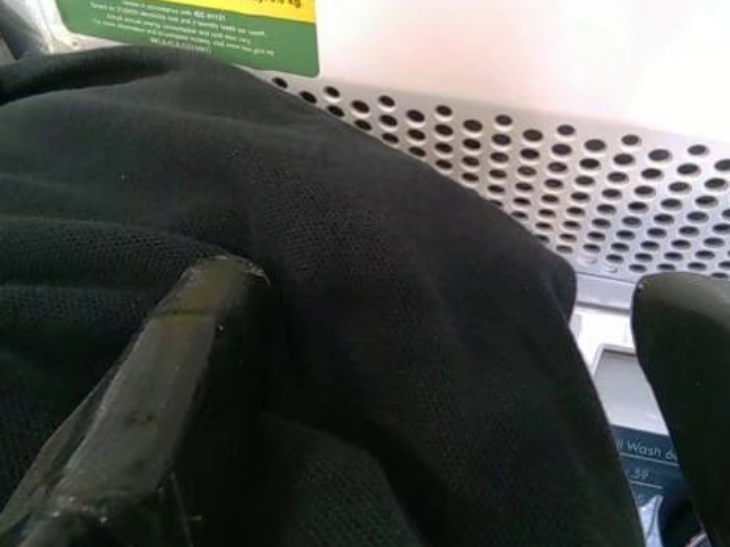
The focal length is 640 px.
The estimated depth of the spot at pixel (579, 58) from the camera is 125 millimetres.
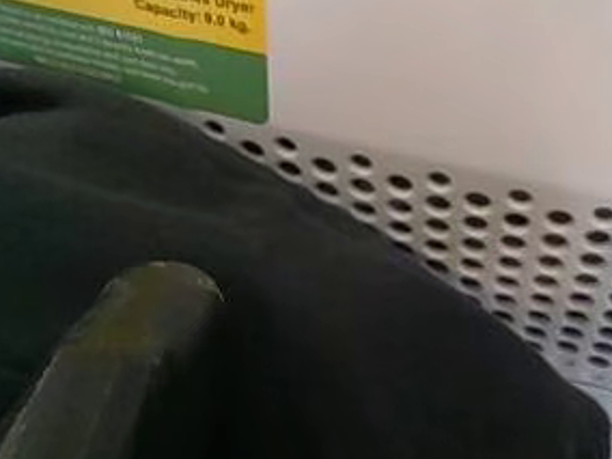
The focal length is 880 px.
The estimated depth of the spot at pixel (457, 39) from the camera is 128 millimetres.
